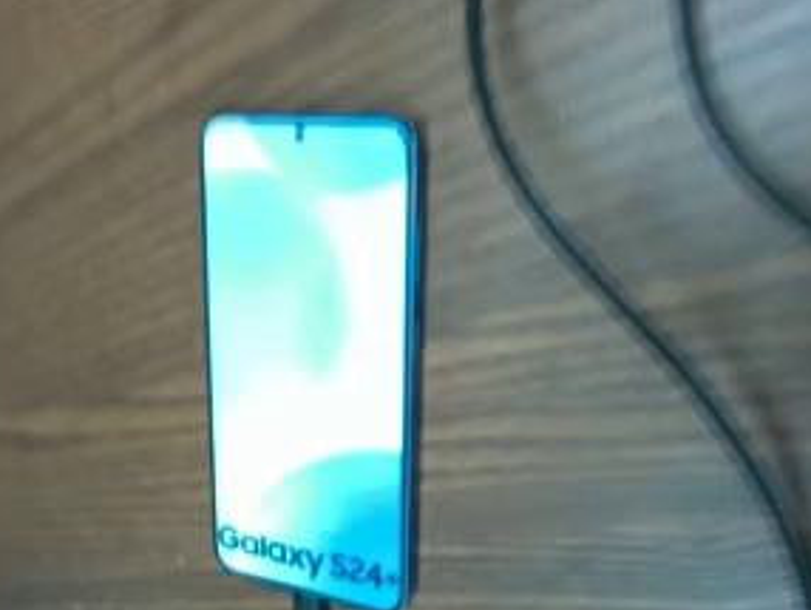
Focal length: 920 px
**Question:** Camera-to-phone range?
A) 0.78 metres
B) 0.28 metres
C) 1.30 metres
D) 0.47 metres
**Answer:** B) 0.28 metres

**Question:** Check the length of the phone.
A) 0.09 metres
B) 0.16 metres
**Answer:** B) 0.16 metres

